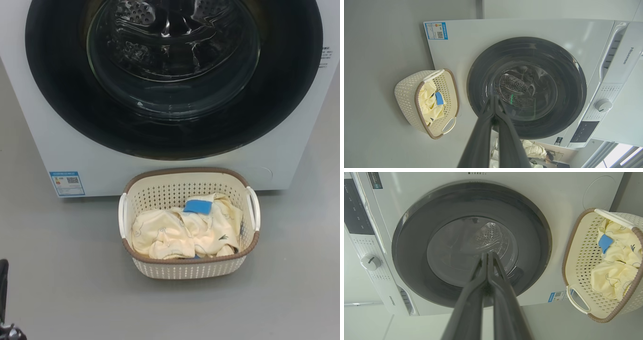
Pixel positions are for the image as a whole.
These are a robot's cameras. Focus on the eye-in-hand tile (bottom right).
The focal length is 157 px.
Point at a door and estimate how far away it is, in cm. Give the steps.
Location: (414, 234)
Edges: (392, 256), (549, 227)
Size in pixels = sqrt((549 - 392)^2 + (256 - 227)^2) = 160 px
Physical size ≈ 43.6 cm
Distance = focal length * physical size / size in pixels = 157 * 43.6 / 160 = 42.8 cm
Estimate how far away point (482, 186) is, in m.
0.35
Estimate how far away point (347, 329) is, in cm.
110.4
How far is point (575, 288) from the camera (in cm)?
51.3
